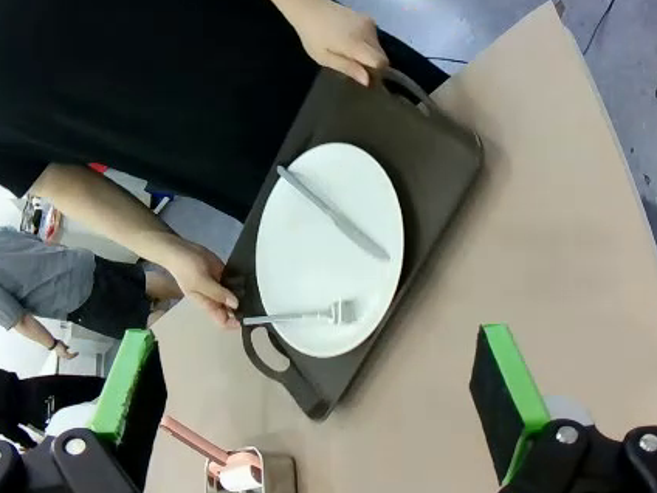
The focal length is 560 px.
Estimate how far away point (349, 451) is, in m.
0.61
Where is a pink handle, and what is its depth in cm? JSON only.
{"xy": [219, 451], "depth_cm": 72.1}
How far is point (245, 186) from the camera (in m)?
0.84
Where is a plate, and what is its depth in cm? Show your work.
Location: (312, 268)
Endpoints: (330, 144), (330, 355)
Size in pixels = 355 − 144 = 211 px
Real size ≈ 25.0 cm
Depth = focal length × real size / size in pixels = 560 × 25.0 / 211 = 66.4 cm
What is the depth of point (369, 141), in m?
0.66
